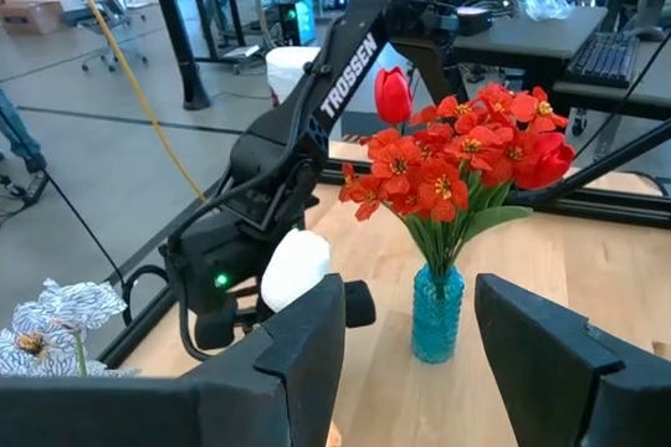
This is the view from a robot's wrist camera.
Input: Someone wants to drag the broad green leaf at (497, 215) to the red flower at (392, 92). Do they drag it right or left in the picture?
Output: Left.
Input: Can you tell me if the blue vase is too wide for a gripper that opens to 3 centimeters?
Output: Yes.
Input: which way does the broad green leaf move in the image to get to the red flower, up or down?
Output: Up.
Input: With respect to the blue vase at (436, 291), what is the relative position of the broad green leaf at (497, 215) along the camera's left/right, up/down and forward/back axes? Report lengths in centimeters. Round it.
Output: 3 centimeters to the right / 8 centimeters up / 10 centimeters back.
